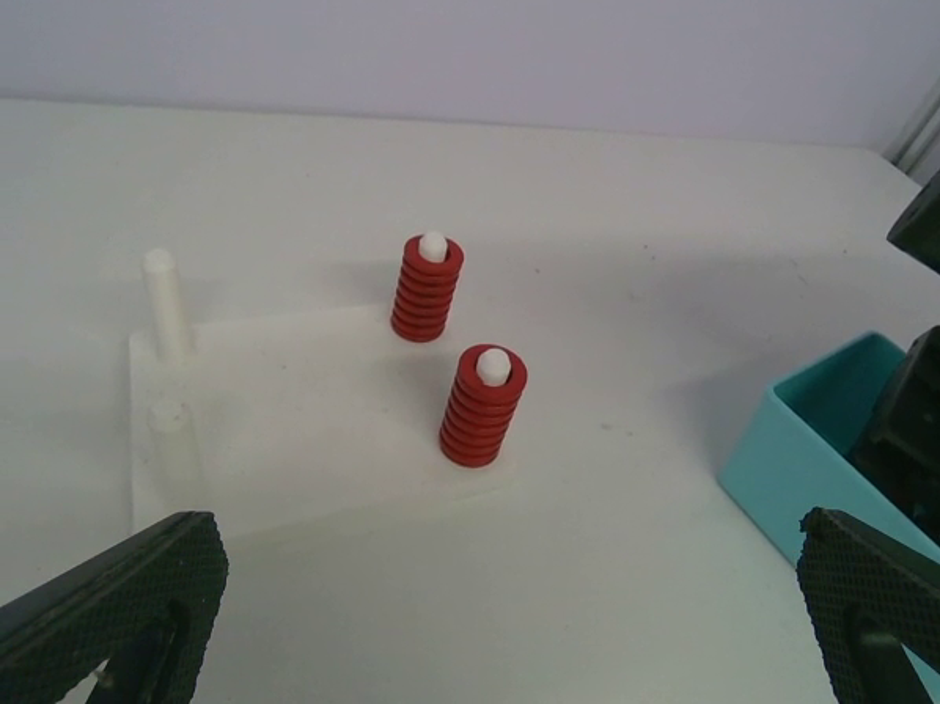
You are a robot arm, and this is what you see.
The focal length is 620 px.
Tell me the sideways distance I'd have to cover to line up with the teal bin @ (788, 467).
=> 5.1 inches to the right, more or less.
How far do the arm's fingertips sit from the red spring @ (480, 409)?
=> Around 6.3 inches, I'd say.
fingers to the white base plate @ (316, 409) how far
=> Approximately 8.3 inches.
